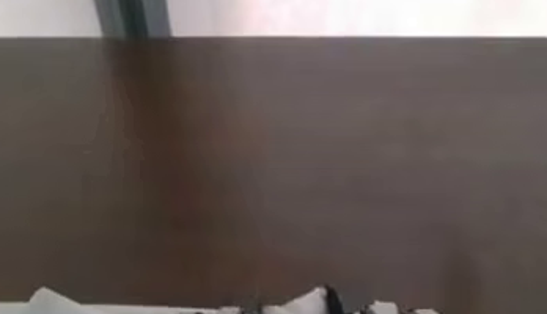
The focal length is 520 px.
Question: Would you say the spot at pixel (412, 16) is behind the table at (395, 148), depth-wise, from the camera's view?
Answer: yes

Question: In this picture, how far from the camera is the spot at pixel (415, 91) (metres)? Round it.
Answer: 0.44

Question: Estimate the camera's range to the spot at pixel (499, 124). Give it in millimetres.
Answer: 397

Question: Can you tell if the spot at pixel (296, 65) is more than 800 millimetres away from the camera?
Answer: no

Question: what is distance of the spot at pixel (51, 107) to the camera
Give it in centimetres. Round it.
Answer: 45

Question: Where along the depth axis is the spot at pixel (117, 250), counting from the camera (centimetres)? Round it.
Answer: 30

